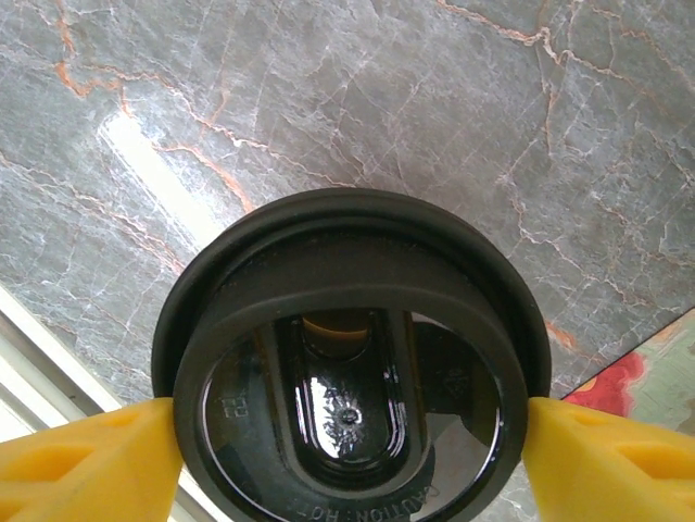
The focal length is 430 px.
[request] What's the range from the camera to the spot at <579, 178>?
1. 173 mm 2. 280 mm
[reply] 1. 173 mm
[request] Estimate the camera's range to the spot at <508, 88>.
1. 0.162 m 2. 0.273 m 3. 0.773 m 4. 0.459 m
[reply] 1. 0.162 m
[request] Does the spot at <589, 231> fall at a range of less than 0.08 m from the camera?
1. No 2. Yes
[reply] 1. No
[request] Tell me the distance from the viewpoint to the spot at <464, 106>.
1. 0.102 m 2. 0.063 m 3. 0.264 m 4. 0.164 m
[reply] 4. 0.164 m
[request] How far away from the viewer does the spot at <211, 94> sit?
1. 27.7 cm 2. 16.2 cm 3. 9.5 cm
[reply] 2. 16.2 cm
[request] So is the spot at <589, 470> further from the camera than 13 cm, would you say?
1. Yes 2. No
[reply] 2. No
